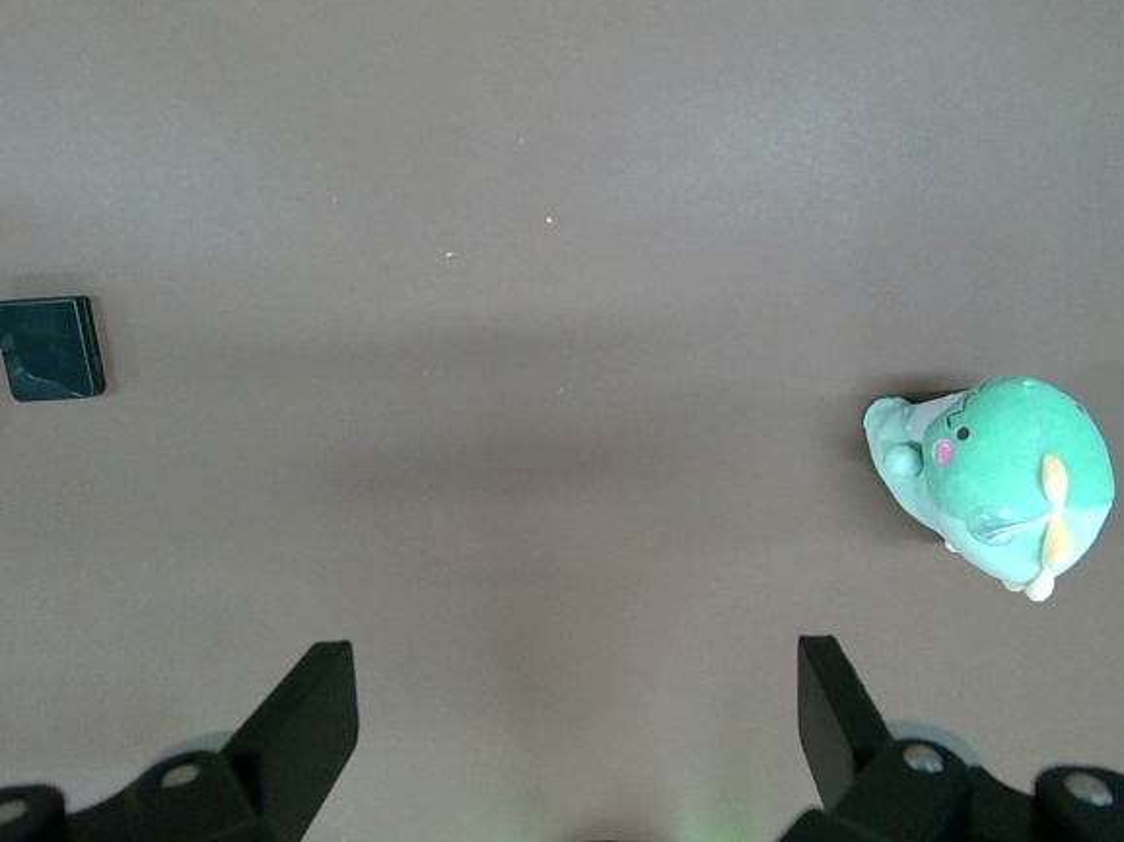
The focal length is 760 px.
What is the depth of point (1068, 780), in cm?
9.7
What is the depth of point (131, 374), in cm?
62.6
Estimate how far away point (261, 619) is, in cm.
66.4
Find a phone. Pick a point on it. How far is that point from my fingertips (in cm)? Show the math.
Where the fingertips would meet: at (577, 652), depth ≈ 16.4 cm
Phone: at (47, 349), depth ≈ 61.1 cm
Ahead = object depth - fingertip depth = 61.1 - 16.4 = 44.7 cm
Right of the fingertips ≈ -46.4 cm
Down from the fingertips ≈ -8.4 cm
Distance = sqrt(ahead^2 + right^2 + down^2) = sqrt(44.7^2 + (-46.4)^2 + (-8.4)^2) = 65.0 cm
